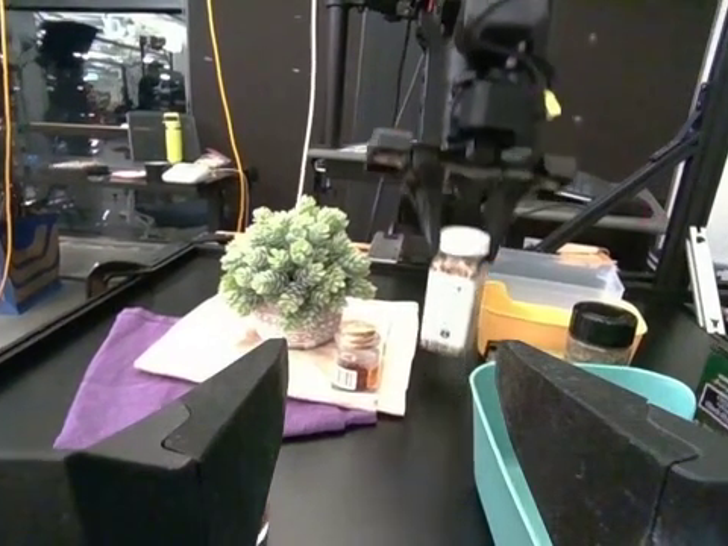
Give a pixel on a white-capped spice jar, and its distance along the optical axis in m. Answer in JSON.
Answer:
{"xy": [457, 288], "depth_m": 0.427}

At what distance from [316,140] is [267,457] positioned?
122.0cm

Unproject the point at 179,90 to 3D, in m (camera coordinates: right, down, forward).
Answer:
(-1.244, -1.232, 3.242)

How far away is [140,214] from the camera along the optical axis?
318.2cm

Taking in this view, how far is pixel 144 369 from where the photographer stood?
427mm

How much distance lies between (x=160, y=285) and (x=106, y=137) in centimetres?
309.9

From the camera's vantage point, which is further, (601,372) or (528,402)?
(601,372)

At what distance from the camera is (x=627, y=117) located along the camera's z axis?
7.222 ft

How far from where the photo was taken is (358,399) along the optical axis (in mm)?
413

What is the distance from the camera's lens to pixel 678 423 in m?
0.07

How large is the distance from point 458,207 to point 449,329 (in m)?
0.11

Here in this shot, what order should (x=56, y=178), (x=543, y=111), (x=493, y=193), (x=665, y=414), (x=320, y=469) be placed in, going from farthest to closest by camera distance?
1. (x=56, y=178)
2. (x=493, y=193)
3. (x=543, y=111)
4. (x=320, y=469)
5. (x=665, y=414)

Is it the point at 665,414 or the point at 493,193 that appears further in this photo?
the point at 493,193

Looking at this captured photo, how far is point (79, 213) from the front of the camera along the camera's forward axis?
331.9cm

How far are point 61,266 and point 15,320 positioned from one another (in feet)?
2.35

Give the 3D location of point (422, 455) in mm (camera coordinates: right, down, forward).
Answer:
(43, 136, 367)

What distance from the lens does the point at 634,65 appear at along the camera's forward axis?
2.15 metres

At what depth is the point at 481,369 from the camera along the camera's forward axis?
0.33m
